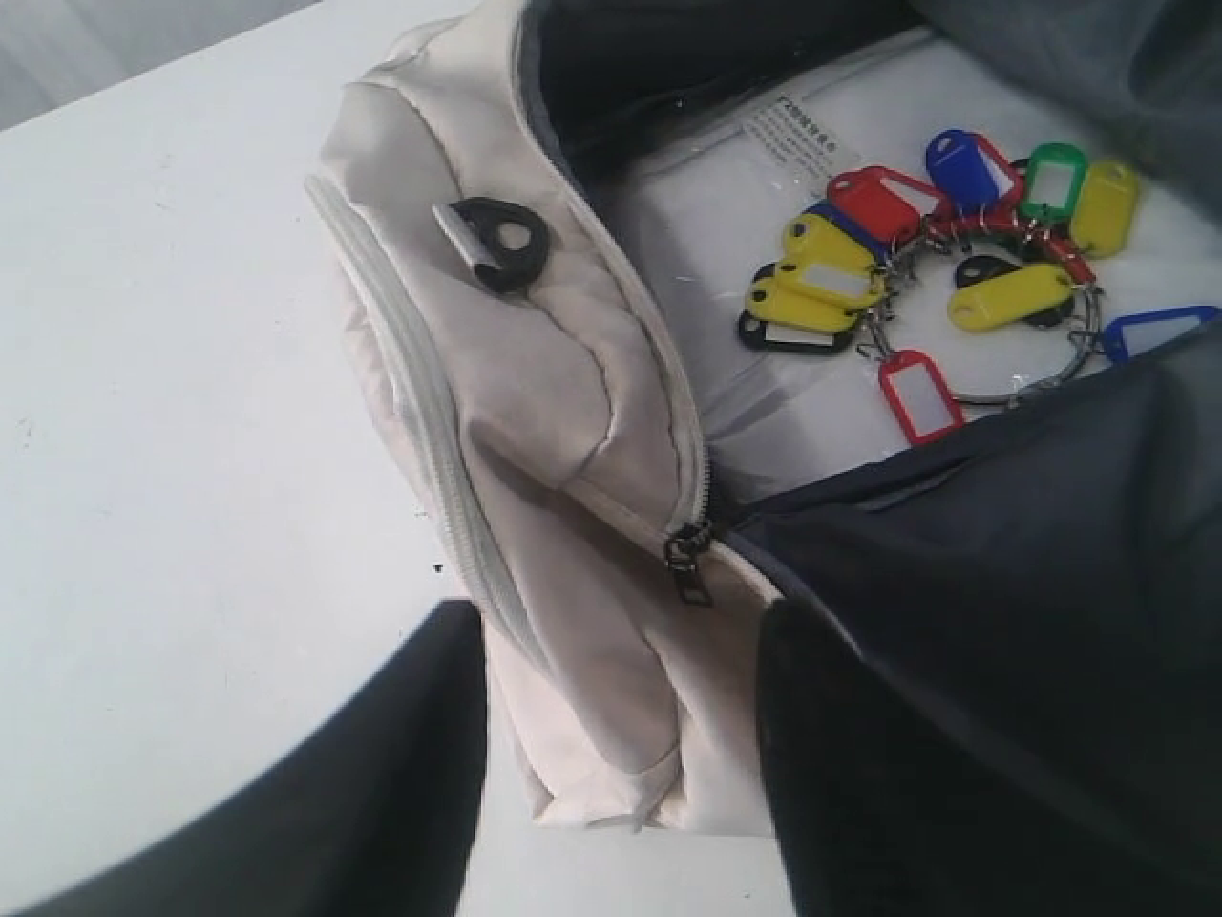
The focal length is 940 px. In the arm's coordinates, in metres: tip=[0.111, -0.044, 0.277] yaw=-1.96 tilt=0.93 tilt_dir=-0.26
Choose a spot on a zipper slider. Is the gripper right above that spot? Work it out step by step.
Zipper slider: pixel (686, 554)
Going straight down, the gripper lands at: (739, 899)
Gap right in the picture ≈ -0.003 m
Gap up in the picture ≈ 0.078 m
Picture right, in the arm's axes = (cos(yaw), sin(yaw)) = (cos(-1.96), sin(-1.96)) = (-0.379, -0.925)
Picture up, in the arm's axes = (-sin(yaw), cos(yaw)) = (0.925, -0.379)
Move = gap right × picture right + gap up × picture up = -0.003 × (-0.379, -0.925) + 0.078 × (0.925, -0.379) = (0.073, -0.027) m
New position = tip + move = (0.111, -0.044) + (0.073, -0.027) = (0.184, -0.071) m
Length of the move = √(0.073² + (-0.027)²) = 0.078 m
Lined up (within 0.02 m)? 0.078 ≥ 0.02, so no
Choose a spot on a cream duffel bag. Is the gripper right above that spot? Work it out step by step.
Cream duffel bag: pixel (556, 365)
Going straight down, the gripper lands at: (739, 899)
Gap right in the picture ≈ -0.034 m
Gap up in the picture ≈ 0.119 m
Picture right, in the arm's axes = (cos(yaw), sin(yaw)) = (cos(-1.96), sin(-1.96)) = (-0.379, -0.925)
Picture up, in the arm's axes = (-sin(yaw), cos(yaw)) = (0.925, -0.379)
Move = gap right × picture right + gap up × picture up = -0.034 × (-0.379, -0.925) + 0.119 × (0.925, -0.379) = (0.123, -0.014) m
New position = tip + move = (0.111, -0.044) + (0.123, -0.014) = (0.234, -0.058) m
Length of the move = √(0.123² + (-0.014)²) = 0.124 m
Lined up (within 0.02 m)? 0.124 ≥ 0.02, so no
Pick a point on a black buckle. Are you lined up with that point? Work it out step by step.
Black buckle: pixel (501, 237)
Going straight down, the gripper lands at: (739, 899)
Gap right in the picture ≈ -0.056 m
Gap up in the picture ≈ 0.178 m
Picture right, in the arm's axes = (cos(yaw), sin(yaw)) = (cos(-1.96), sin(-1.96)) = (-0.379, -0.925)
Picture up, in the arm's axes = (-sin(yaw), cos(yaw)) = (0.925, -0.379)
Move = gap right × picture right + gap up × picture up = -0.056 × (-0.379, -0.925) + 0.178 × (0.925, -0.379) = (0.186, -0.016) m
New position = tip + move = (0.111, -0.044) + (0.186, -0.016) = (0.297, -0.060) m
Length of the move = √(0.186² + (-0.016)²) = 0.187 m
Lined up (within 0.02 m)? 0.187 ≥ 0.02, so no
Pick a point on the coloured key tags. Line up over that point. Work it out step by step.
Coloured key tags: pixel (936, 251)
Going straight down, the gripper lands at: (739, 899)
Gap right in the picture ≈ 0.105 m
Gap up in the picture ≈ 0.241 m
Picture right, in the arm's axes = (cos(yaw), sin(yaw)) = (cos(-1.96), sin(-1.96)) = (-0.379, -0.925)
Picture up, in the arm's axes = (-sin(yaw), cos(yaw)) = (0.925, -0.379)
Move = gap right × picture right + gap up × picture up = 0.105 × (-0.379, -0.925) + 0.241 × (0.925, -0.379) = (0.183, -0.188) m
New position = tip + move = (0.111, -0.044) + (0.183, -0.188) = (0.294, -0.232) m
Length of the move = √(0.183² + (-0.188)²) = 0.262 m
Already lined up (within 0.02 m)? 0.262 ≥ 0.02, so no
